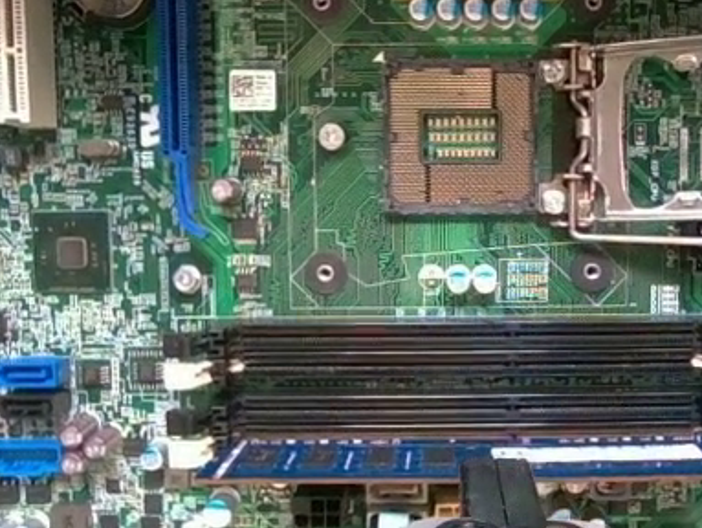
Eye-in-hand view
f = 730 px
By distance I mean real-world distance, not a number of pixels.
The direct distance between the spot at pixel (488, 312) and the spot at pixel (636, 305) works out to 0.042 meters.
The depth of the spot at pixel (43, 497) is 0.222 meters.
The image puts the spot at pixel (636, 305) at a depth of 0.197 meters.
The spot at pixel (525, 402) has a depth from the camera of 0.198 meters.
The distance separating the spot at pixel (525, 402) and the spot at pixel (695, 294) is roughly 0.057 meters.
